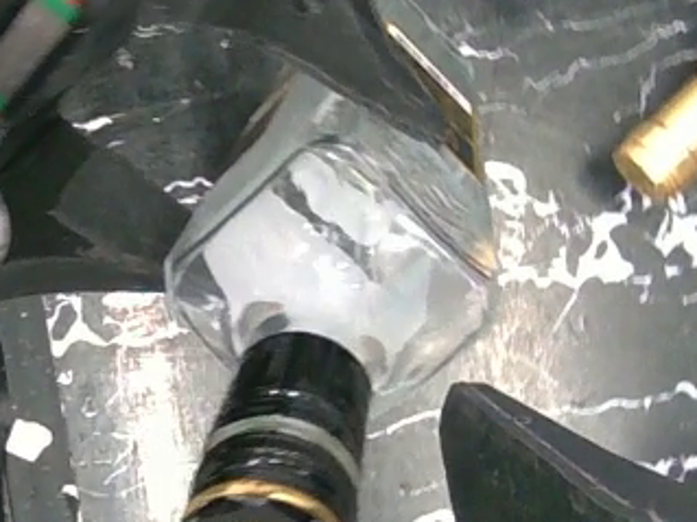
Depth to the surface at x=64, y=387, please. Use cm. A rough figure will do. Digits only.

41

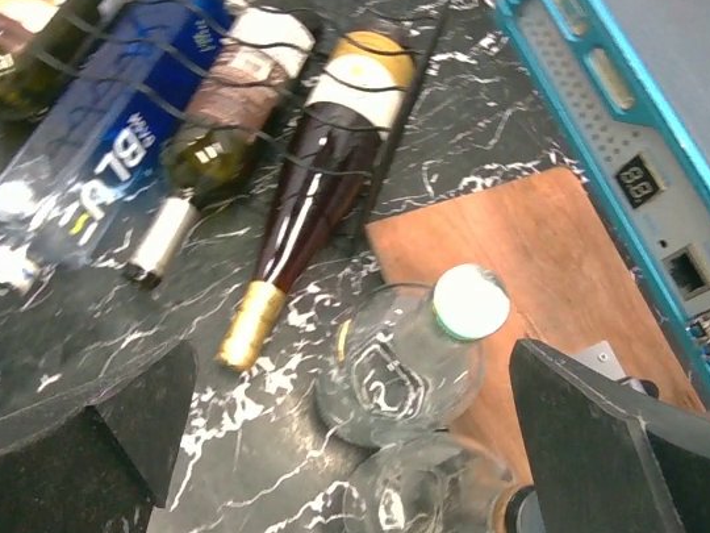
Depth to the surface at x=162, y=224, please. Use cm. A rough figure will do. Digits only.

43

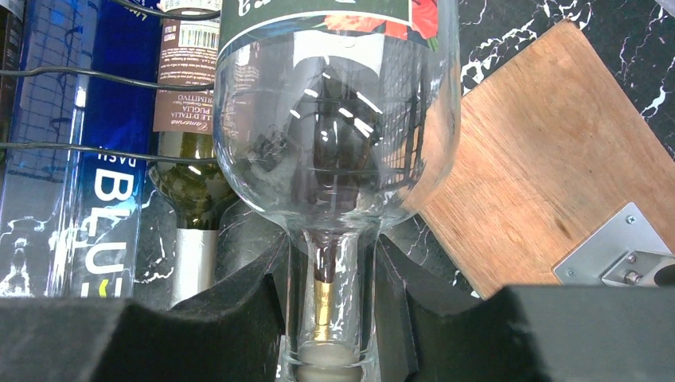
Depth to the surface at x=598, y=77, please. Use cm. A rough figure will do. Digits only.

31

